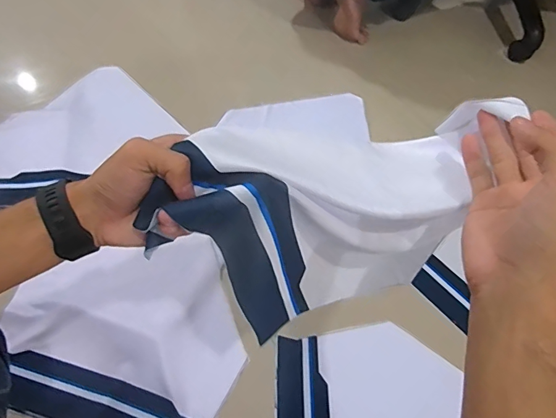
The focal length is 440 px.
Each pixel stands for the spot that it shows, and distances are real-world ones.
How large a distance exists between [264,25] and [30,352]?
103.6 centimetres

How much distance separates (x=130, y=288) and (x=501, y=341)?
0.63 meters

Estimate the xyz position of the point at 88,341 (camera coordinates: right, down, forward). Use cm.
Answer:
(-31.7, 22.2, 73.5)

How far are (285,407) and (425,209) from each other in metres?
0.48

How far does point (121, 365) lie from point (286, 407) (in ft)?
0.91

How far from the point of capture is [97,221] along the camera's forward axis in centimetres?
34.4

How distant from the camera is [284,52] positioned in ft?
4.13

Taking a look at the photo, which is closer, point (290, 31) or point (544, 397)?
point (544, 397)

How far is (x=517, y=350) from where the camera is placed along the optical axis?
0.27m

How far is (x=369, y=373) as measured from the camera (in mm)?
700

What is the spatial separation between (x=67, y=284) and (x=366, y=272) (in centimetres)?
54.2

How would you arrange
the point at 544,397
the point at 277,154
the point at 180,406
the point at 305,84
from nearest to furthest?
the point at 544,397 → the point at 277,154 → the point at 180,406 → the point at 305,84

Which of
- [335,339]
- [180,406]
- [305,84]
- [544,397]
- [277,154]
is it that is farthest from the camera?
[305,84]

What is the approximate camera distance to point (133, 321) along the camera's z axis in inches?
29.22

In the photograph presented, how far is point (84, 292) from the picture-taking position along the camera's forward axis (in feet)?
2.48

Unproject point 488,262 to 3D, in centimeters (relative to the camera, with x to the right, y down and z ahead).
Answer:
(14.1, 3.6, 29.4)

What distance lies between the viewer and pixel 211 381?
0.70m

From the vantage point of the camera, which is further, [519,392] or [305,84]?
[305,84]

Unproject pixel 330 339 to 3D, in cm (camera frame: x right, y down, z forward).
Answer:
(8.9, 22.3, 74.9)

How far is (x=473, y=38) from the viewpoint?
1.31 metres

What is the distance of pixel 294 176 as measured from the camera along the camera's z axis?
34.4cm

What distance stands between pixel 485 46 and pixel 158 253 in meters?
1.13

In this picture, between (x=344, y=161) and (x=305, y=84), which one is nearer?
(x=344, y=161)
